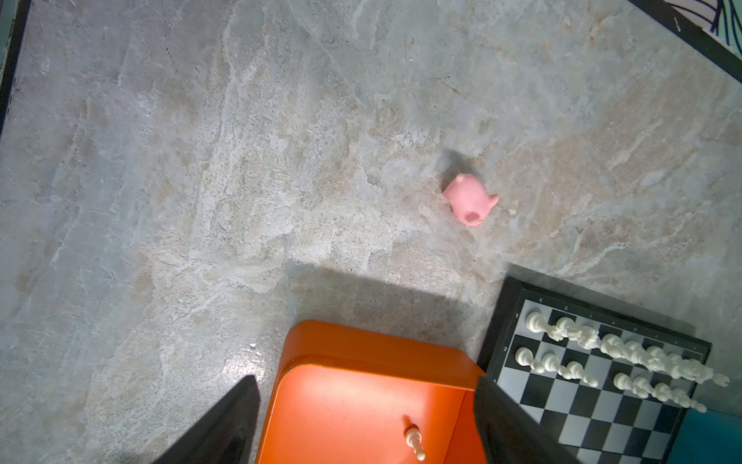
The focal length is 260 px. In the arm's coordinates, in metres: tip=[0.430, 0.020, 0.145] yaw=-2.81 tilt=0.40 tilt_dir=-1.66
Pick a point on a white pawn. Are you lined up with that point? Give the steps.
White pawn: pixel (524, 355)
Going straight down, the gripper lands at: (336, 284)
Error right in the image ≈ 0.174 m
Error up in the image ≈ -0.067 m
Image right, in the arm's axes = (cos(yaw), sin(yaw)) = (cos(-2.81), sin(-2.81)) = (-0.946, -0.326)
Image up, in the arm's axes = (-sin(yaw), cos(yaw)) = (0.326, -0.946)
Move = error right × image right + error up × image up = 0.174 × (-0.946, -0.326) + (-0.067) × (0.326, -0.946) = (-0.186, 0.007) m
Goal = tip + move = (0.430, 0.020) + (-0.186, 0.007) = (0.244, 0.027) m
Length of the move = √((-0.186)² + 0.007²) = 0.186 m
Lined up (within 0.02 m)? 0.186 ≥ 0.02, so no
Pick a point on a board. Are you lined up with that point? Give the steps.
Board: pixel (609, 426)
Going straight down, the gripper lands at: (336, 284)
Error right in the image ≈ 0.297 m
Error up in the image ≈ -0.161 m
Image right, in the arm's axes = (cos(yaw), sin(yaw)) = (cos(-2.81), sin(-2.81)) = (-0.946, -0.326)
Image up, in the arm's axes = (-sin(yaw), cos(yaw)) = (0.326, -0.946)
Move = error right × image right + error up × image up = 0.297 × (-0.946, -0.326) + (-0.161) × (0.326, -0.946) = (-0.333, 0.055) m
Goal = tip + move = (0.430, 0.020) + (-0.333, 0.055) = (0.097, 0.075) m
Length of the move = √((-0.333)² + 0.055²) = 0.338 m
Lined up (within 0.02 m)? 0.338 ≥ 0.02, so no
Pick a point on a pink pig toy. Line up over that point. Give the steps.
Pink pig toy: pixel (467, 197)
Going straight down, the gripper lands at: (336, 284)
Error right in the image ≈ 0.105 m
Error up in the image ≈ 0.069 m
Image right, in the arm's axes = (cos(yaw), sin(yaw)) = (cos(-2.81), sin(-2.81)) = (-0.946, -0.326)
Image up, in the arm's axes = (-sin(yaw), cos(yaw)) = (0.326, -0.946)
Move = error right × image right + error up × image up = 0.105 × (-0.946, -0.326) + 0.069 × (0.326, -0.946) = (-0.077, -0.100) m
Goal = tip + move = (0.430, 0.020) + (-0.077, -0.100) = (0.353, -0.080) m
Length of the move = √((-0.077)² + (-0.100)²) = 0.126 m
Lined up already (within 0.02 m)? 0.126 ≥ 0.02, so no
